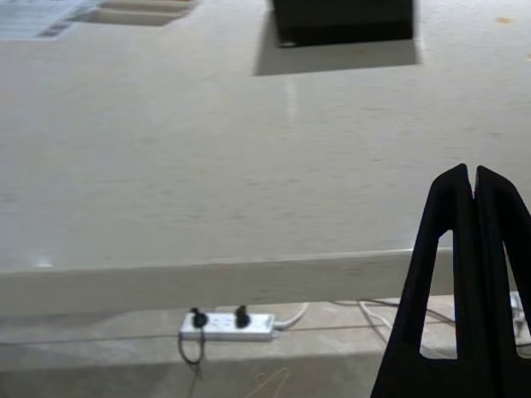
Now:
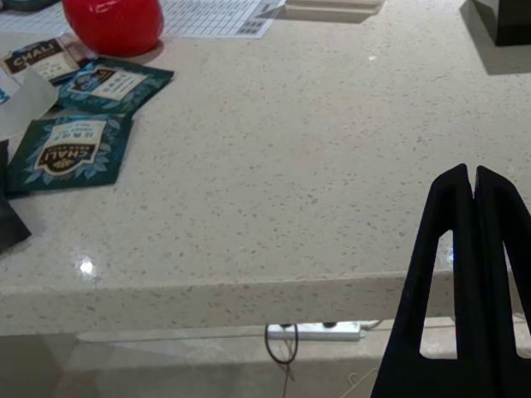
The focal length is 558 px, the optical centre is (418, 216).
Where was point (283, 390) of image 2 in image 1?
[190, 390]
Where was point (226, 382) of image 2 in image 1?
[134, 382]
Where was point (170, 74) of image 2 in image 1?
out of view
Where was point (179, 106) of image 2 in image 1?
out of view
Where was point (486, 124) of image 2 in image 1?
[222, 124]
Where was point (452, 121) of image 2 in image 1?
[191, 121]
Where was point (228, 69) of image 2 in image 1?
[6, 72]
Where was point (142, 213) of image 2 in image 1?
out of view
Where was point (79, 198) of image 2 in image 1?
out of view
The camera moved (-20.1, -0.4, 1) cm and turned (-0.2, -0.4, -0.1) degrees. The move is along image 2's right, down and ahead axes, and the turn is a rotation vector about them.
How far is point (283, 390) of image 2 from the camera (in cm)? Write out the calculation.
Match in image 1: (190, 390)
Lens distortion: small
Corrected for the turn = (190, 390) rotated by (0.2, 0.4, 0.1) degrees = (194, 387)
Disparity in x = 194 - 283 = -89 px
Pixels from centre = 194 - 418 = -224 px
Depth = (focal length * move right - pixels from centre * move ahead) / disparity = (558 * (-20.1) - (-224) * 1) / (-89) = (-11215.8 - (-224)) / (-89) = -10991.8 / (-89) = 123.5 cm
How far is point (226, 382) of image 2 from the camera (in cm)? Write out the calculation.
Match in image 1: (134, 382)
Lens distortion: small
Corrected for the turn = (134, 382) rotated by (0.2, 0.4, 0.1) degrees = (139, 379)
Disparity in x = 139 - 226 = -87 px
Pixels from centre = 139 - 418 = -279 px
Depth = (focal length * move right - pixels from centre * move ahead) / disparity = (558 * (-20.1) - (-279) * 1) / (-87) = (-11215.8 - (-279)) / (-87) = -10936.8 / (-87) = 125.7 cm
